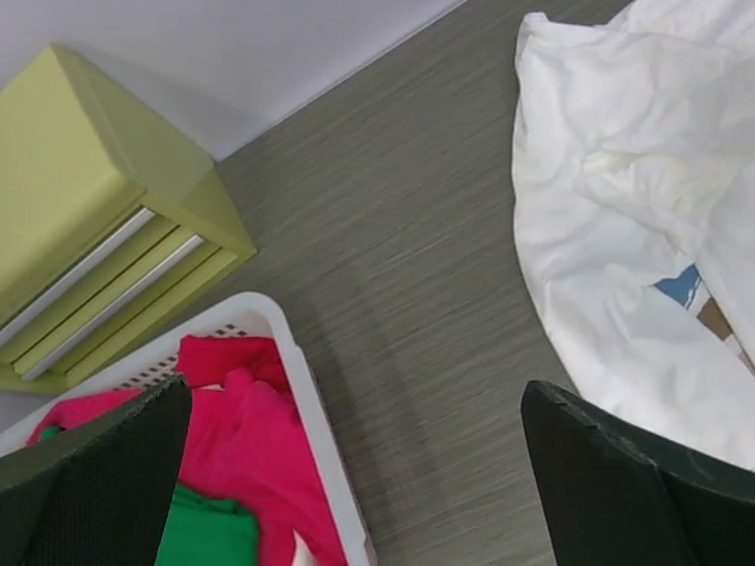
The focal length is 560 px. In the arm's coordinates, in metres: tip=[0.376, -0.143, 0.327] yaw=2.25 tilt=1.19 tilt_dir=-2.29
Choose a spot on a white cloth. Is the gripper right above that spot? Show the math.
White cloth: at (666, 156)
Going straight down, the gripper lands at: (524, 448)
Offset right in the image ≈ 0.122 m
Offset up in the image ≈ 0.201 m
Image right, in the arm's axes = (cos(yaw), sin(yaw)) = (cos(2.25), sin(2.25)) = (-0.628, 0.778)
Image up, in the arm's axes = (-sin(yaw), cos(yaw)) = (-0.778, -0.628)
Move = offset right · image right + offset up · image up = 0.122 · (-0.628, 0.778) + 0.201 · (-0.778, -0.628) = (-0.233, -0.031) m
Goal = tip + move = (0.376, -0.143) + (-0.233, -0.031) = (0.143, -0.174) m
Distance to move = √((-0.233)² + (-0.031)²) = 0.235 m
Lined up (within 0.02 m)? 0.235 ≥ 0.02, so no
